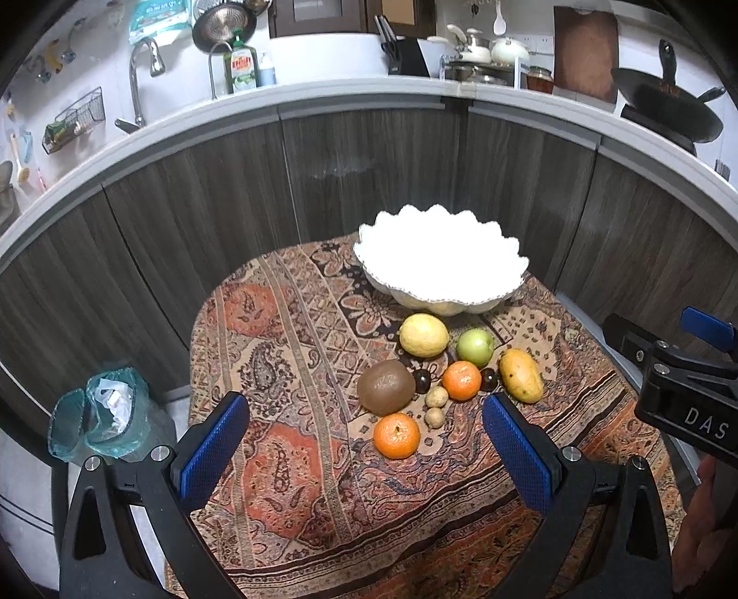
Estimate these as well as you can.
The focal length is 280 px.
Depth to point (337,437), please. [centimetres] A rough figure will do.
Around 29 cm.

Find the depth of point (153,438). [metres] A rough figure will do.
Around 0.59 m.

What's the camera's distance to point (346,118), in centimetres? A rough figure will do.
Around 50 cm.

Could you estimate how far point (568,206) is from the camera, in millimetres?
Around 412 mm.

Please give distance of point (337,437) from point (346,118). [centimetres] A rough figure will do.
Around 59 cm.

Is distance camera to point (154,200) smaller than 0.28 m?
No.

